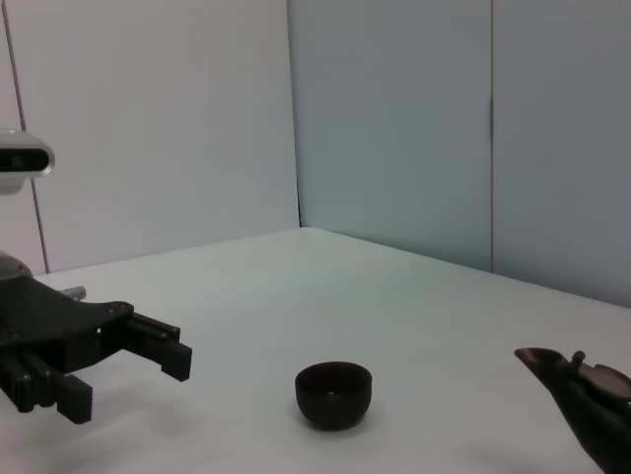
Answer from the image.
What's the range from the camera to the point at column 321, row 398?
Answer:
14.9 inches
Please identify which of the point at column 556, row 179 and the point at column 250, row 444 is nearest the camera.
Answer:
The point at column 250, row 444
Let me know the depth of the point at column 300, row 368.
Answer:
18.7 inches
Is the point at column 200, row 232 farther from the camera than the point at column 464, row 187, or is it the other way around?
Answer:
The point at column 200, row 232
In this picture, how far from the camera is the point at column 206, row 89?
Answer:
34.6 inches
